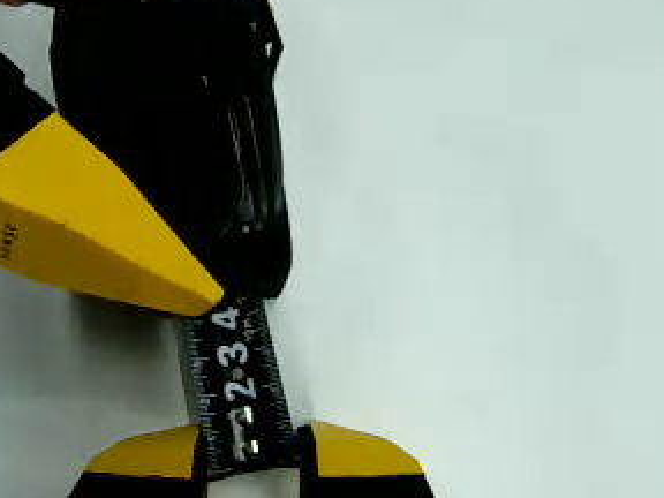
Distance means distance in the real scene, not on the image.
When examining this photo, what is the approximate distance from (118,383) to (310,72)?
0.126m

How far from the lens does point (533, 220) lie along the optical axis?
0.161 m

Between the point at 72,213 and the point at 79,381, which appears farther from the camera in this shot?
the point at 79,381

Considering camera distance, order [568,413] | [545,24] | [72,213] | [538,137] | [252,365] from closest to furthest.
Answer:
[72,213]
[252,365]
[568,413]
[538,137]
[545,24]

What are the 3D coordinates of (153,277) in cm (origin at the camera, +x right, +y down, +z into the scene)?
(-3.4, 0.6, 9.0)

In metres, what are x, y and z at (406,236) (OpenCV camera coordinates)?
(0.024, -0.004, 0.155)

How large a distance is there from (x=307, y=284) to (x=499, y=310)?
0.062m

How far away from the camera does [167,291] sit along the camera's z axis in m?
0.094

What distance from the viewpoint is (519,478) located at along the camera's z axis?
0.437 ft

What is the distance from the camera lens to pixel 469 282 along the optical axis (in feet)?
0.498

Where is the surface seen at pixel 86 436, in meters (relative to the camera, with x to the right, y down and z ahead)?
(-0.070, 0.059, 0.126)

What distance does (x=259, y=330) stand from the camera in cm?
12.0

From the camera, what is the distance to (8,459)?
11.9 cm

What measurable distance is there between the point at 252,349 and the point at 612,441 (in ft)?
0.411

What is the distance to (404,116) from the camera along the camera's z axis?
0.169 meters

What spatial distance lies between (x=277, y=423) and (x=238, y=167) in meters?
0.061

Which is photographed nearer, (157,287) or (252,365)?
(157,287)

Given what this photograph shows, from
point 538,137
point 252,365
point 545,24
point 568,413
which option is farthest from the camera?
point 545,24

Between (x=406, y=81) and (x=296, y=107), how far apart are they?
0.143ft

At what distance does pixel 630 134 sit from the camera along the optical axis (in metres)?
0.178

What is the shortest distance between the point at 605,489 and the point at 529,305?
7.3cm

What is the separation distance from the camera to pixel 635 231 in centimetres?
16.4

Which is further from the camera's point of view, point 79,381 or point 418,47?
point 418,47
